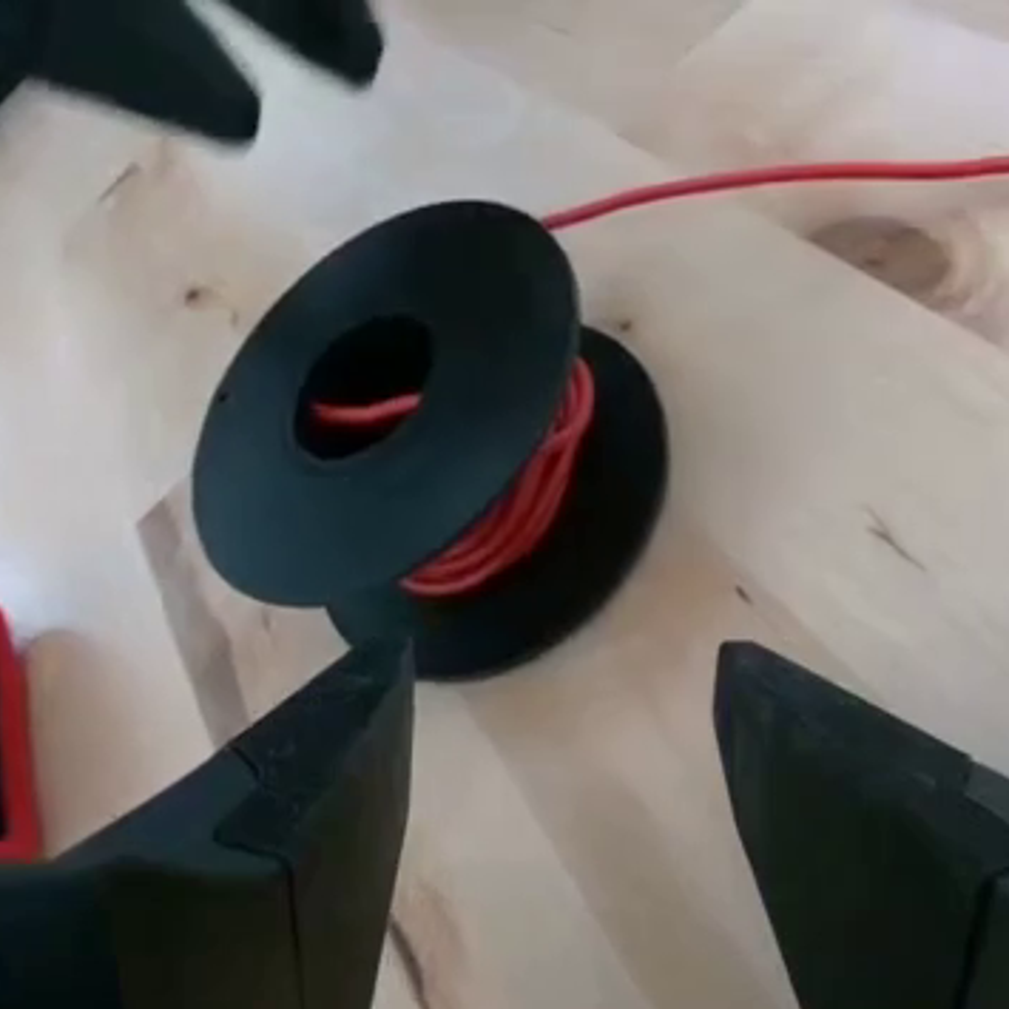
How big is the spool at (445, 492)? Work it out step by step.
True size ≈ 7.1 cm
Opposite edges: (302, 280), (548, 645)
Apparent size = sqrt((548 - 302)^2 + (645 - 280)^2) = 440 px
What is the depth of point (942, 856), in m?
0.06
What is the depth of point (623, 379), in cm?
14.8
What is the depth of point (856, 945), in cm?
7.5
